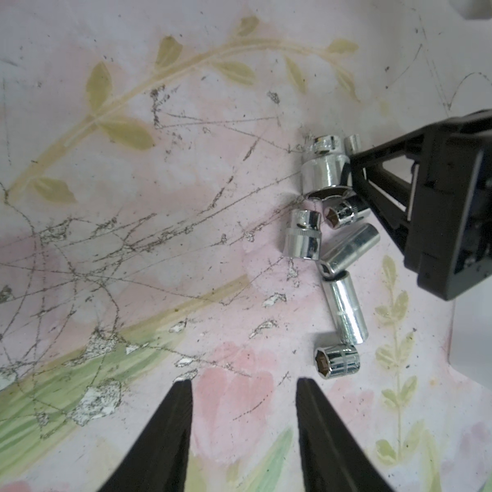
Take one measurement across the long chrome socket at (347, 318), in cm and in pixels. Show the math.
Physical size ≈ 4.8 cm
Opposite edges: (335, 277), (356, 344)
Size in pixels = √((356 − 335)² + (344 − 277)²) = 70 px
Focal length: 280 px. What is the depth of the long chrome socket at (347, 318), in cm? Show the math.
Distance = focal length × physical size ÷ size in pixels = 280 × 4.8 ÷ 70 = 19.2 cm
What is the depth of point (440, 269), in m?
0.115
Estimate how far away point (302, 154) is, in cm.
19.5
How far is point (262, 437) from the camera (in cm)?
18.8
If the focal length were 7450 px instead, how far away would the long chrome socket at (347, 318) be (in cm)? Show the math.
Distance = focal length × physical size ÷ size in pixels = 7450 × 4.8 ÷ 70 = 510.9 cm
